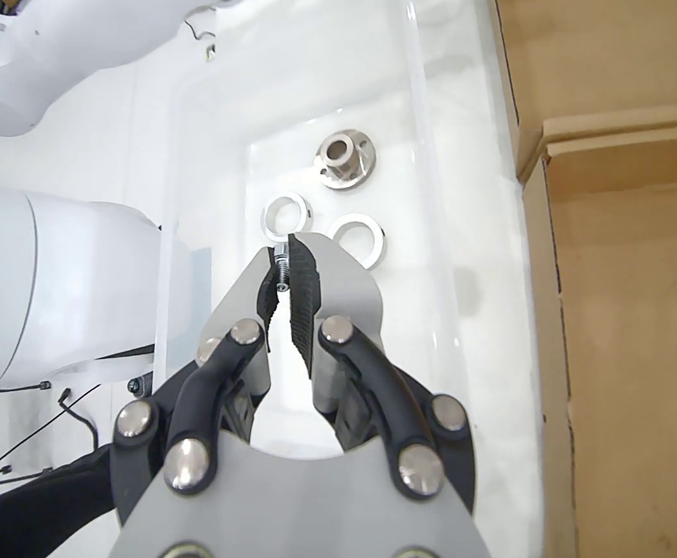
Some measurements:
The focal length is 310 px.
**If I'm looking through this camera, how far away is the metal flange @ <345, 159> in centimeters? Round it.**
25

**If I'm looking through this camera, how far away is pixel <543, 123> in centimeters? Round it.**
16

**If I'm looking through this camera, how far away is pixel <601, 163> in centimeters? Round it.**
17

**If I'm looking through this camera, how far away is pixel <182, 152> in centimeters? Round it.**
23

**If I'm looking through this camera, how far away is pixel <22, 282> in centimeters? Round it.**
25

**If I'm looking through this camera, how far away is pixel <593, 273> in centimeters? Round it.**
21

